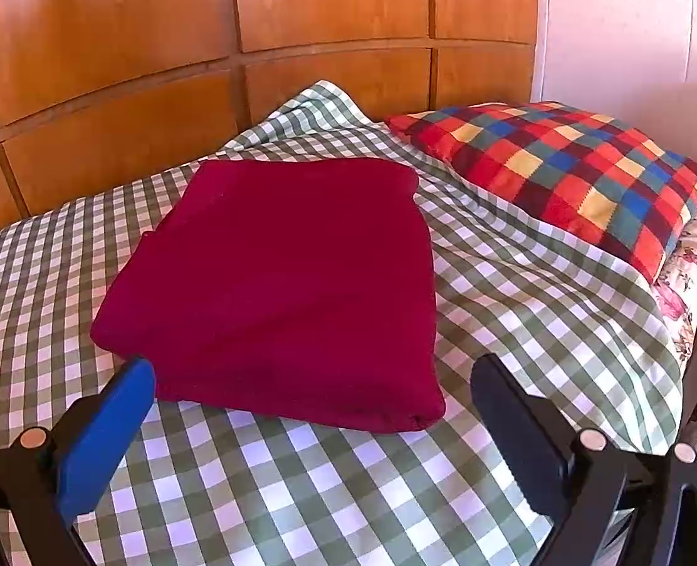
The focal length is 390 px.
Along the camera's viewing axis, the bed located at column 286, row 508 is 18 cm out.
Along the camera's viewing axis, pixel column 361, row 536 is 17 cm out.
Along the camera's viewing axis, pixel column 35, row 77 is 32 cm out.
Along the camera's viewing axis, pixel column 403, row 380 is 18 cm out.
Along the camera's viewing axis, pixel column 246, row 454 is 20 cm out.
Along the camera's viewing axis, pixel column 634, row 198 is 31 cm out.
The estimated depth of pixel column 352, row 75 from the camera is 56 cm.
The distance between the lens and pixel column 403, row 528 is 17 cm.
